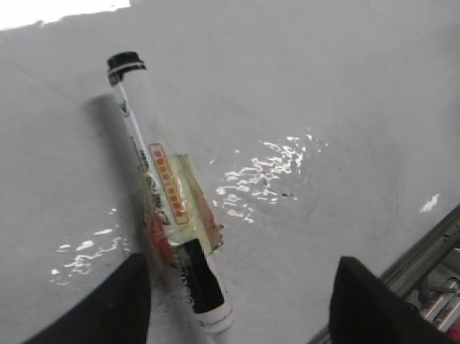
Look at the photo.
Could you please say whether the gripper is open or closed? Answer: Open
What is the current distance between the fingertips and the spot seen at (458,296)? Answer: 44.9cm
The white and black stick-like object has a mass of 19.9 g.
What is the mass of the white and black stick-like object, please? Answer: 19.9 g
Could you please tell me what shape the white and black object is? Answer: Long, thin cylinder
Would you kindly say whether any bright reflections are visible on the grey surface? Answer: Yes, bright glare spots
